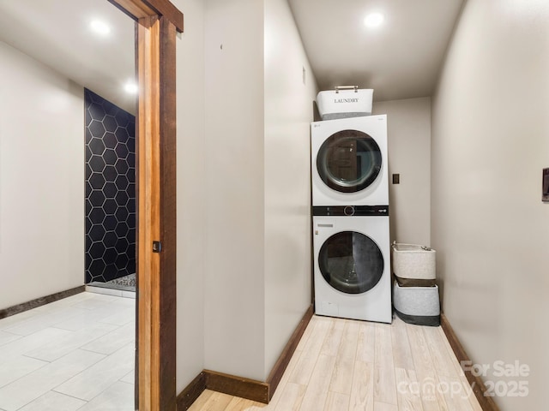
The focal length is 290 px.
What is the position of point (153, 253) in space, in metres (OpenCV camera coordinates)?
(-0.55, 0.22, 1.32)

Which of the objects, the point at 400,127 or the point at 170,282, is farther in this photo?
the point at 400,127

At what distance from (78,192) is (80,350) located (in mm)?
1975

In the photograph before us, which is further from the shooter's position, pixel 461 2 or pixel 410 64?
pixel 410 64

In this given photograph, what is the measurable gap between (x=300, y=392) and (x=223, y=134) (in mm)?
1490

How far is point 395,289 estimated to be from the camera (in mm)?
2664

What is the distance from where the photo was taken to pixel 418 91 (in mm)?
3268

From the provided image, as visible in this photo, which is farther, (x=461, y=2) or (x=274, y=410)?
(x=461, y=2)

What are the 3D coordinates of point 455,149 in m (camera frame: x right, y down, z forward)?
(1.34, -0.42, 2.13)

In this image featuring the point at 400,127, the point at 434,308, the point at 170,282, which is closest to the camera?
the point at 170,282

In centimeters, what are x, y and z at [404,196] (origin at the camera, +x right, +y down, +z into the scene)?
(160, -11, 353)

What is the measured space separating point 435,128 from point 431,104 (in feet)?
1.69

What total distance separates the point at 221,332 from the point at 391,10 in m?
2.36

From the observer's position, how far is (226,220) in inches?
62.0

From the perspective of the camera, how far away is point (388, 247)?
99.6 inches

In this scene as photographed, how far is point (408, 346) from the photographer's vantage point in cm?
212

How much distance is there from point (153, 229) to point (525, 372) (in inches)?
63.3

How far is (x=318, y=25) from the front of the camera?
2.16 m

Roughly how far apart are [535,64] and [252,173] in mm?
1196

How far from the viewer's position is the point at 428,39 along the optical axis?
7.50 ft

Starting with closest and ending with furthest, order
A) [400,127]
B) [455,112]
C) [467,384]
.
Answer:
[467,384]
[455,112]
[400,127]

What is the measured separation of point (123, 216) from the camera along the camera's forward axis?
4.09 metres

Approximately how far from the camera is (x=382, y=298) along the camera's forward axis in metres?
2.54
